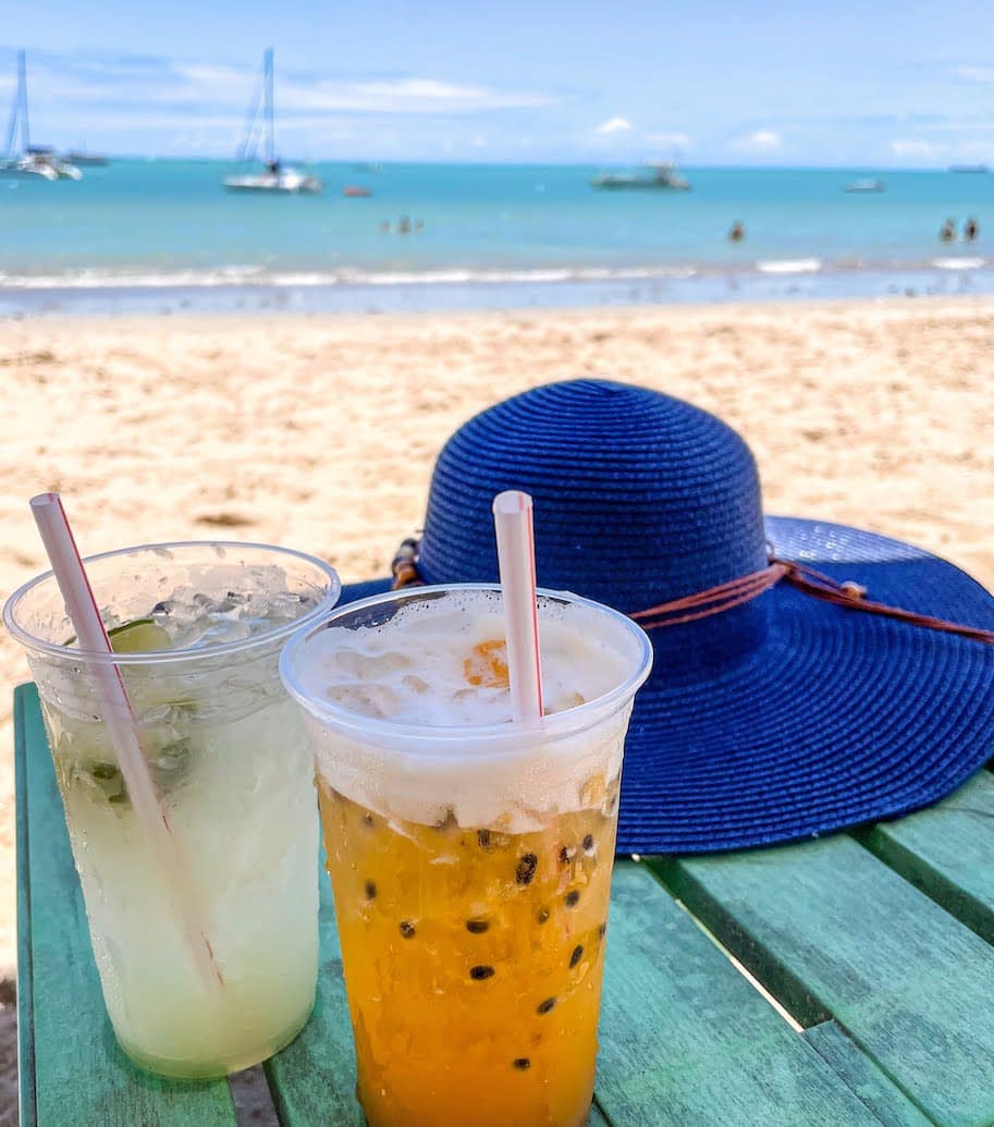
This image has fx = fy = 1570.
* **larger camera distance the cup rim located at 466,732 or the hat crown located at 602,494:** the hat crown
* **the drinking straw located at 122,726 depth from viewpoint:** 18 inches
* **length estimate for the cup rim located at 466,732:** 4 inches
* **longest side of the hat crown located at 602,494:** 6 inches
